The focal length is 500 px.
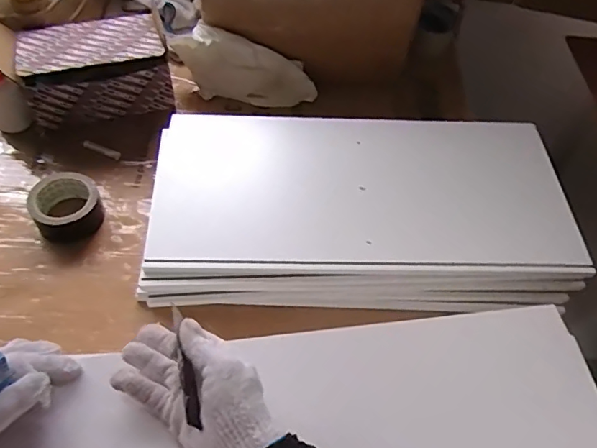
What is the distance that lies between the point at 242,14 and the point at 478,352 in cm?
59.5

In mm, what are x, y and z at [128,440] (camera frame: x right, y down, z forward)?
(-140, 177, 413)

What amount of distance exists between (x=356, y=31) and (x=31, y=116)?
532mm

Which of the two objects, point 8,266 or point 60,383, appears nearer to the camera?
point 60,383

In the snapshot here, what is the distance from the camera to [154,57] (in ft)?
2.443

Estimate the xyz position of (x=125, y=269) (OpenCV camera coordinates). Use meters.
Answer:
(-0.242, 0.063, 0.699)

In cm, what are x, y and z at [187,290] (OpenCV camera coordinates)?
(-14.4, 8.6, 64.7)

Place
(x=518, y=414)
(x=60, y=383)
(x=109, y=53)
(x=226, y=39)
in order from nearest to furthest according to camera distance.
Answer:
(x=60, y=383), (x=518, y=414), (x=109, y=53), (x=226, y=39)

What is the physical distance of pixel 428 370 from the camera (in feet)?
1.635

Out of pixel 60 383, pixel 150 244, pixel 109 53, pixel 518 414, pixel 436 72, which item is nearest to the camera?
pixel 60 383

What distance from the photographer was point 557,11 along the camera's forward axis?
1.030 meters

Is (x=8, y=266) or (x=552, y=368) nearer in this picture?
(x=552, y=368)

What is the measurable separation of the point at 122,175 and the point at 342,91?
406 millimetres

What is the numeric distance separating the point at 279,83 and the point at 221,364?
61.7cm

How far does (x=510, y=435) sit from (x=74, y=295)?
1.791 feet

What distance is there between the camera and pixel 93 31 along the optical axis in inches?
29.50

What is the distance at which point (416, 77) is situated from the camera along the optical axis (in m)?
1.002

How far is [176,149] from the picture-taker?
2.381 feet

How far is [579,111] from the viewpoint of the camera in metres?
1.203

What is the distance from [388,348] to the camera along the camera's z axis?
498mm

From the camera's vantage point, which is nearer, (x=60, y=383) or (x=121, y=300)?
(x=60, y=383)

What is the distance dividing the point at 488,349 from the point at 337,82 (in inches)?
21.46

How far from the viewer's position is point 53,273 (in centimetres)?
67.6
